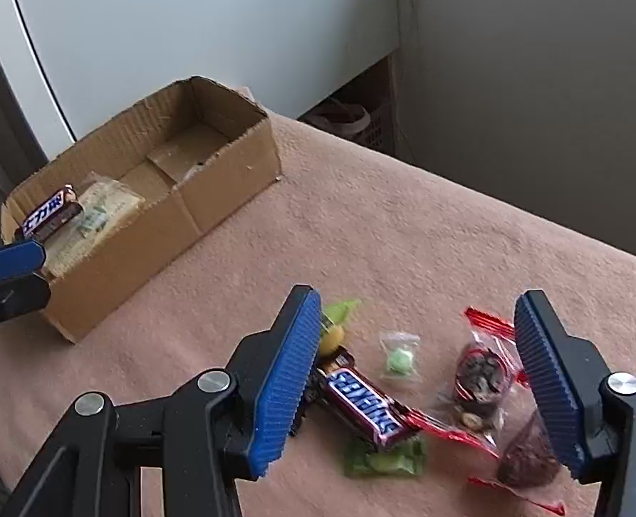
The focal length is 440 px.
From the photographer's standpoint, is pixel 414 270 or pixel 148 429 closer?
pixel 148 429

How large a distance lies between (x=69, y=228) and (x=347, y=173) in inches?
10.22

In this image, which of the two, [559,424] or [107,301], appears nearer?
[559,424]

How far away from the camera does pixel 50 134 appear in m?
0.405

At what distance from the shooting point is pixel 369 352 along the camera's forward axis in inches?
10.98

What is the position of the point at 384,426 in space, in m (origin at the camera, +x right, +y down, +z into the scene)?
(0.032, 0.093, 0.228)

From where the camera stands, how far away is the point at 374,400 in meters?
0.238

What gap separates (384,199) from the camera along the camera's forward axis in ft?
1.171

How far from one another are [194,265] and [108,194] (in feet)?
0.339

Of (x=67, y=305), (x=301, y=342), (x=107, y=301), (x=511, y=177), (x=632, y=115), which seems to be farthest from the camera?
(x=511, y=177)

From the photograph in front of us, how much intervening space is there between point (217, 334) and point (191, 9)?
39.3 centimetres

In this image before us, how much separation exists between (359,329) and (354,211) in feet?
0.353

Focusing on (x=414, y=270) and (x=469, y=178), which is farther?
(x=469, y=178)

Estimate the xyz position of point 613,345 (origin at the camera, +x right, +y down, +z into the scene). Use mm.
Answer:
(185, 65, 234)

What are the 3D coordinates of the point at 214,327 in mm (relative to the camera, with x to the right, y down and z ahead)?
(-76, 51, 314)

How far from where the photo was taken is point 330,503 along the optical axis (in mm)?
223

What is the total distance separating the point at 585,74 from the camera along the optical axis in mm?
556

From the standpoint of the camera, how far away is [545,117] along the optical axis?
2.188ft

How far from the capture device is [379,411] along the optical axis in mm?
233

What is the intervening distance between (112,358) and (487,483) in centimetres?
27.0

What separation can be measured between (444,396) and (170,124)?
40.1cm

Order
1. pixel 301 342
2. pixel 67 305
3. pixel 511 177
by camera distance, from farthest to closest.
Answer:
pixel 511 177 > pixel 67 305 > pixel 301 342

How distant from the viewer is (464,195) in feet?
1.132
